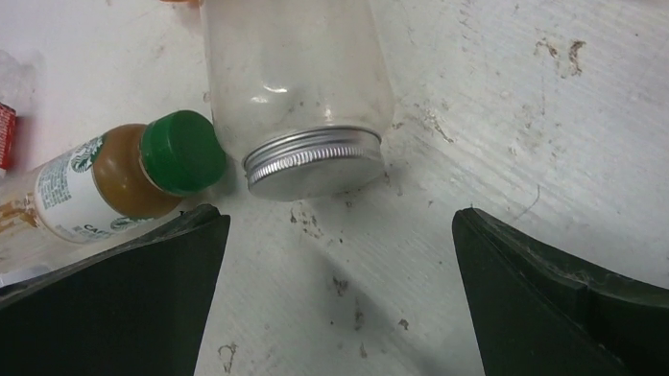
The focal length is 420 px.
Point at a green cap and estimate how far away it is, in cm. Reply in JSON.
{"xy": [181, 152], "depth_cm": 19.2}
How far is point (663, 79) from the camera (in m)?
0.149
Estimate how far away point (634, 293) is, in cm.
7.2
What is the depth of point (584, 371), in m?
0.070
